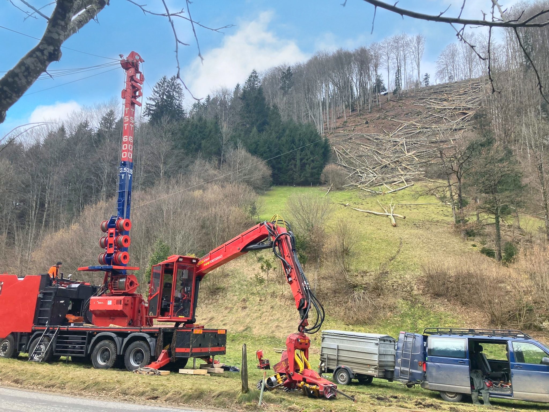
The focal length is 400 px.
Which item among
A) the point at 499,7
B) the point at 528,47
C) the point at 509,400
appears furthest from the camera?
the point at 509,400

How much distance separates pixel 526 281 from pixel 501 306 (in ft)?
5.60

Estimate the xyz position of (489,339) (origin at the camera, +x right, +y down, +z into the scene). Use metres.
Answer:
(5.92, 3.66, 11.07)

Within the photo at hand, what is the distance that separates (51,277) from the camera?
16234 millimetres

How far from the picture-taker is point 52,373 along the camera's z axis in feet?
36.4

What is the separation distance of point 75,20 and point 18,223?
134ft

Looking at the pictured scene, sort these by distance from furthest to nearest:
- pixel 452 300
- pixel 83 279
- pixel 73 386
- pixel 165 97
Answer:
pixel 165 97
pixel 83 279
pixel 452 300
pixel 73 386

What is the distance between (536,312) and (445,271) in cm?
497

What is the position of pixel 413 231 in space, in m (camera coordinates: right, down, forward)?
(10.84, 2.00, 31.44)

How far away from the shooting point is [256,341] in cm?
2214

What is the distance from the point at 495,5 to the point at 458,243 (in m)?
29.1

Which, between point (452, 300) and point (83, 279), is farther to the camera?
point (83, 279)

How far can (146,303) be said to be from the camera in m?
15.2

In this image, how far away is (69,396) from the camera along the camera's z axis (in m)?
9.26

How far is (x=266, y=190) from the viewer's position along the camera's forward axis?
156ft

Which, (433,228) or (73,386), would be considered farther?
(433,228)

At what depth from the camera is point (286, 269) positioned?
432 inches

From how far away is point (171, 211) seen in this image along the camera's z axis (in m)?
30.1

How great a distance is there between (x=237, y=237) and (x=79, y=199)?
33.7m

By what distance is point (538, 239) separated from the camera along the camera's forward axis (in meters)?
24.3

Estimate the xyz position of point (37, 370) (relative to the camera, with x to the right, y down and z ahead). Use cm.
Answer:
(-683, 475, 1162)

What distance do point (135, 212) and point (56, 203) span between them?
1356 centimetres

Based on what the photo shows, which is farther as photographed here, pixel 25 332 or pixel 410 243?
pixel 410 243
